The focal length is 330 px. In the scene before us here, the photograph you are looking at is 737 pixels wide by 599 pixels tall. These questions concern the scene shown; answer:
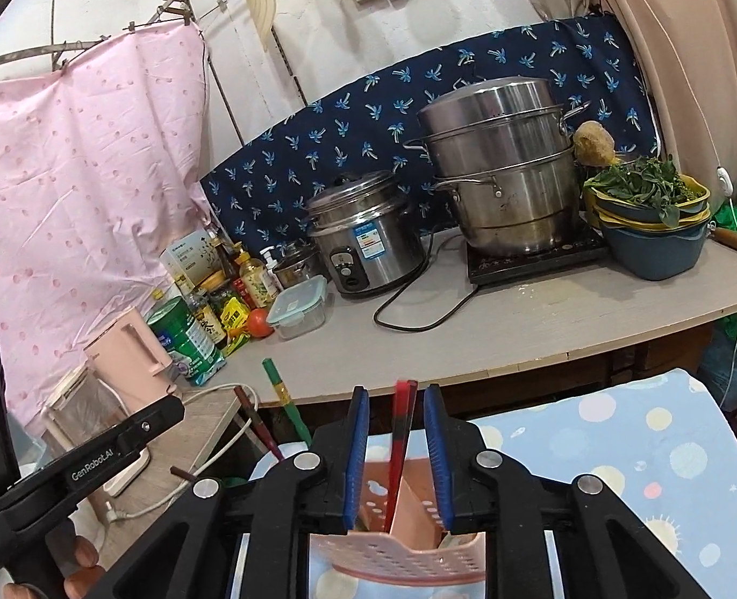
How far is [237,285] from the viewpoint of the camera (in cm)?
96.2

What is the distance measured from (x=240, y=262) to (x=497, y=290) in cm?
73.4

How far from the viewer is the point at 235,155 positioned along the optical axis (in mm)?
979

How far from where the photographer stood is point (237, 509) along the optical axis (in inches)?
2.54

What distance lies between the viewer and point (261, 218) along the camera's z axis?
3.631ft

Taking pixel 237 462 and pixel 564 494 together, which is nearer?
pixel 564 494

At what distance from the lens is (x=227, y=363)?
807 millimetres

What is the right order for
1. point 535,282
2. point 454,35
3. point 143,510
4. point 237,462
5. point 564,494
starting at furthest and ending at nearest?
point 454,35, point 237,462, point 535,282, point 143,510, point 564,494

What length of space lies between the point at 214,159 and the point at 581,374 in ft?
4.418

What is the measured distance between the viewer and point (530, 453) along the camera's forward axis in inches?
12.37

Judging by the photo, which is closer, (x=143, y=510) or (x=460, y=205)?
(x=143, y=510)

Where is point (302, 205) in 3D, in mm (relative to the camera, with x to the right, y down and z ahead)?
(-217, -304, 1039)

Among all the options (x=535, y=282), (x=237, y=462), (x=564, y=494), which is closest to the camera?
(x=564, y=494)

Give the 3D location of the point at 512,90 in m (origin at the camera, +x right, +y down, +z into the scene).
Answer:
(0.219, -0.337, 0.417)

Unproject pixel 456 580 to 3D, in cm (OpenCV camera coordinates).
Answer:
(7.5, 25.8, 21.6)

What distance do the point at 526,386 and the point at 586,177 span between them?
1.531 ft

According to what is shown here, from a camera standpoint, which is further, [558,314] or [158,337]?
[158,337]

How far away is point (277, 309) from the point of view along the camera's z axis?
0.779 meters

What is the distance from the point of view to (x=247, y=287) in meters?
0.964

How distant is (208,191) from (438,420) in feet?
4.066

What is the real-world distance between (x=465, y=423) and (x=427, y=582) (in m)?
0.265

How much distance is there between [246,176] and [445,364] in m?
0.913

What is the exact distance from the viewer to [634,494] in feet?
0.658
